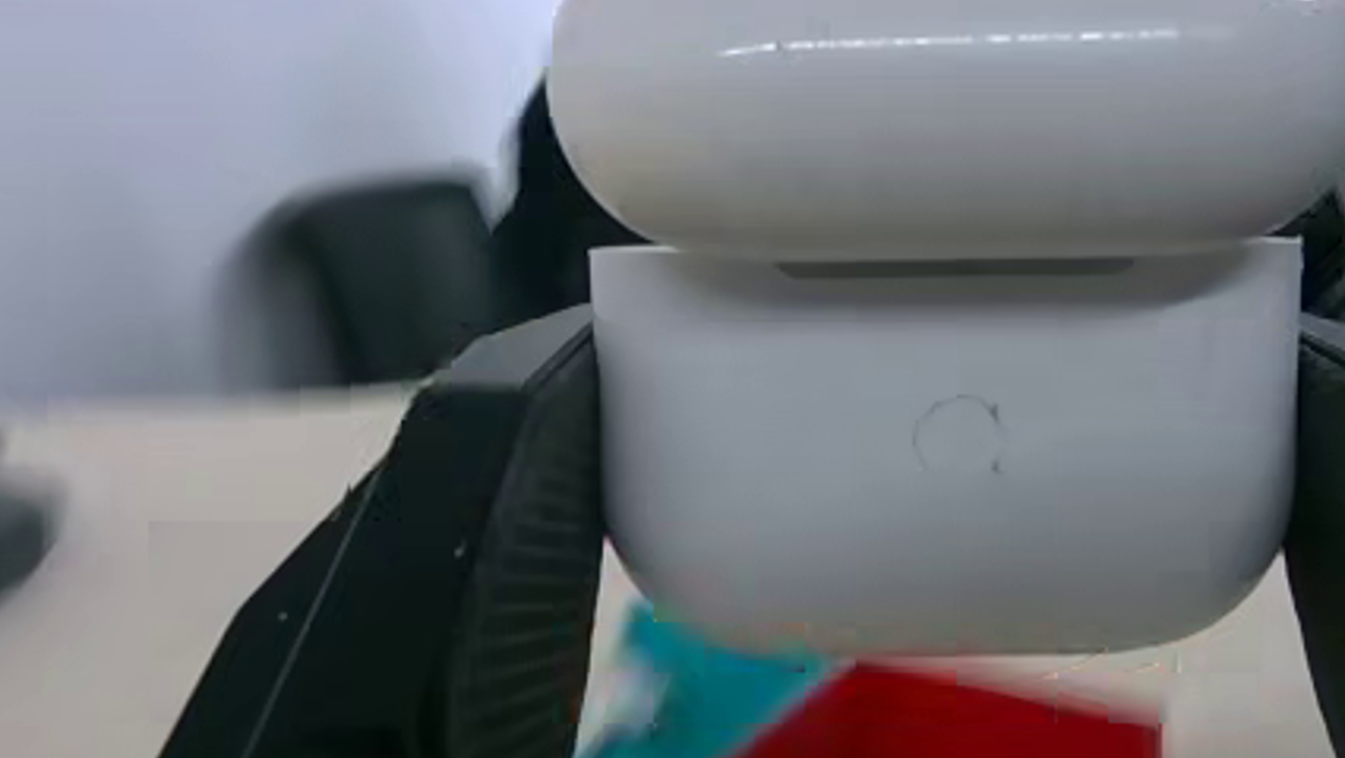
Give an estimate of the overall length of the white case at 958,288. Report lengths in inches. About 1.9 in.
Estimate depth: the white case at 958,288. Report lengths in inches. About 3.4 in.
